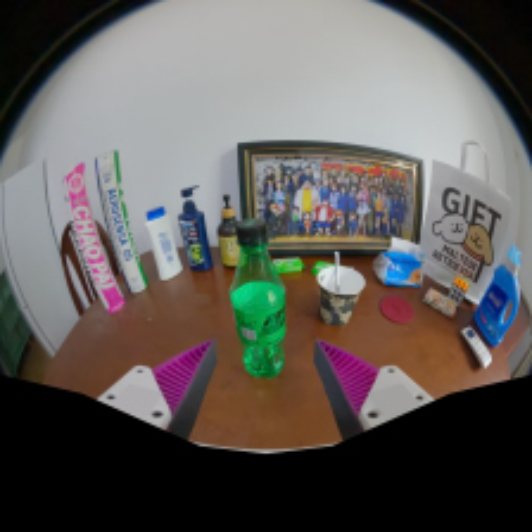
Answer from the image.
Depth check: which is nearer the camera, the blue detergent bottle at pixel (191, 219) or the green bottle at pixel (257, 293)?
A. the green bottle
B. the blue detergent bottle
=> A.
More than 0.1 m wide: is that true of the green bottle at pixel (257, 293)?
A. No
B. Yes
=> A.
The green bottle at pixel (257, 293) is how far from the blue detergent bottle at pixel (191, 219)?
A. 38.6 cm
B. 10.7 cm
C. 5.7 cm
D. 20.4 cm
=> A.
